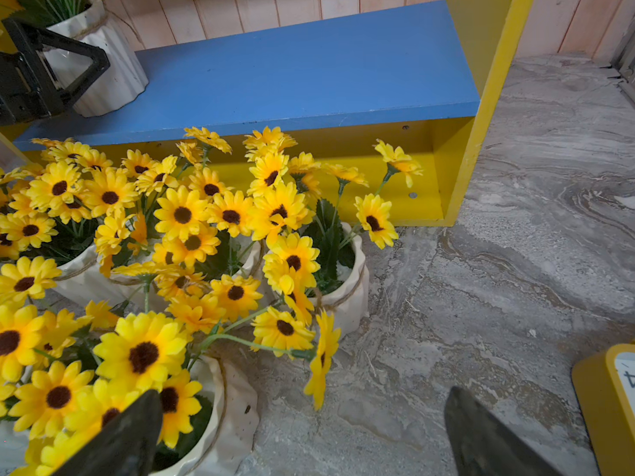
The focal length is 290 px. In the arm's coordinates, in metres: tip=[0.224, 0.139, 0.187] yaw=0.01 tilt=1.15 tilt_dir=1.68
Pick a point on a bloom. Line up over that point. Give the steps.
Bloom: at (372, 209)
Going straight down, the gripper lands at: (352, 455)
Gap right in the picture ≈ 0.036 m
Gap up in the picture ≈ 0.128 m
Picture right, in the arm's axes = (cos(yaw), sin(yaw)) = (cos(0.01), sin(0.01)) = (1.000, 0.010)
Picture up, in the arm's axes = (-sin(yaw), cos(yaw)) = (-0.010, 1.000)
Move = gap right * picture right + gap up * picture up = 0.036 * (1.000, 0.010) + 0.128 * (-0.010, 1.000) = (0.035, 0.128) m
Goal = tip + move = (0.224, 0.139) + (0.035, 0.128) = (0.259, 0.267) m
Length of the move = sqrt(0.035^2 + 0.128^2) = 0.133 m
Already lined up (within 0.02 m)? 0.133 >= 0.02, so no
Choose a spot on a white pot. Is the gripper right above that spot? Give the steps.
White pot: at (121, 83)
Going straight down, the gripper lands at: (352, 455)
Gap right in the picture ≈ -0.221 m
Gap up in the picture ≈ 0.319 m
Picture right, in the arm's axes = (cos(yaw), sin(yaw)) = (cos(0.01), sin(0.01)) = (1.000, 0.010)
Picture up, in the arm's axes = (-sin(yaw), cos(yaw)) = (-0.010, 1.000)
Move = gap right * picture right + gap up * picture up = -0.221 * (1.000, 0.010) + 0.319 * (-0.010, 1.000) = (-0.224, 0.317) m
Goal = tip + move = (0.224, 0.139) + (-0.224, 0.317) = (0.000, 0.456) m
Length of the move = sqrt((-0.224)^2 + 0.317^2) = 0.388 m
Lined up (within 0.02 m)? 0.388 >= 0.02, so no
